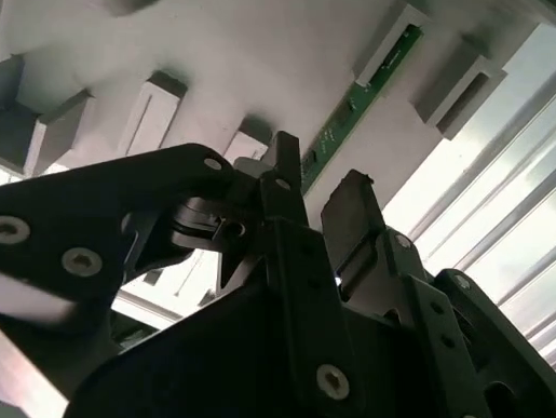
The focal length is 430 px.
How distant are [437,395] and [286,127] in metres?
0.158

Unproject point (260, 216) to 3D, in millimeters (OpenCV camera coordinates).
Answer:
(-4, 2, 108)

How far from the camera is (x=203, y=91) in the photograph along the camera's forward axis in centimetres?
20.3

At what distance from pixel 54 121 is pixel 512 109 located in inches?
8.37

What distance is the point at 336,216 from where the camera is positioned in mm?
151

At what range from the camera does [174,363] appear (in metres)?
0.066

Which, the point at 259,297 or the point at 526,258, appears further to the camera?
the point at 526,258

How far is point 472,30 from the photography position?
18.0 centimetres

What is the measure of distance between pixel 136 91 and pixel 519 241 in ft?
0.744

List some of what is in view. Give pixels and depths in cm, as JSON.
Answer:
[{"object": "ram", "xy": [361, 97], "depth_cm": 18.3}, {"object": "grey holder", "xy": [153, 113], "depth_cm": 20.2}]

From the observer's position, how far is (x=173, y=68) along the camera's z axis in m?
0.198

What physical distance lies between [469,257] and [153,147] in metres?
0.191

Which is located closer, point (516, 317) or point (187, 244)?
point (187, 244)

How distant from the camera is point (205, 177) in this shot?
0.108 meters

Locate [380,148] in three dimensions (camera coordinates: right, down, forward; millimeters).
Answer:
(52, -30, 214)

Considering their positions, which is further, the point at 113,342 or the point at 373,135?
the point at 373,135

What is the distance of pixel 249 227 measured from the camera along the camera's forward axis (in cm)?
11.3

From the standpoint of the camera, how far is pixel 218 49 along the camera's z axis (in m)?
0.192
